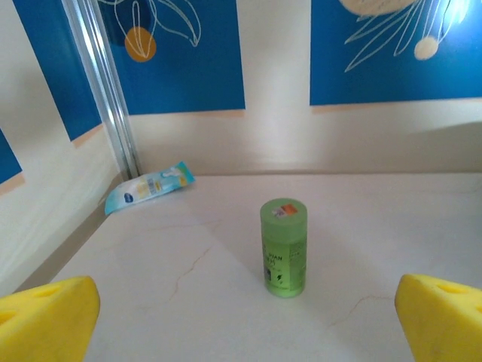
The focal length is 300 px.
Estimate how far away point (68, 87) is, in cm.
50.1
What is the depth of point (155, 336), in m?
0.314
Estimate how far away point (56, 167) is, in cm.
47.7
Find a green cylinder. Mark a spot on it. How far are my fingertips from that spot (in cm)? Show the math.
Where the fingertips would meet: pixel (246, 291), depth ≈ 9.4 cm
Green cylinder: pixel (283, 215), depth ≈ 30.5 cm
Forward = object depth - fingertip depth = 30.5 - 9.4 = 21.1 cm
Right of the fingertips ≈ 4.2 cm
Down from the fingertips ≈ 0.1 cm
Total distance = √(forward² + right² + down²) = √(21.1² + 4.2² + 0.1²) = 21.5 cm
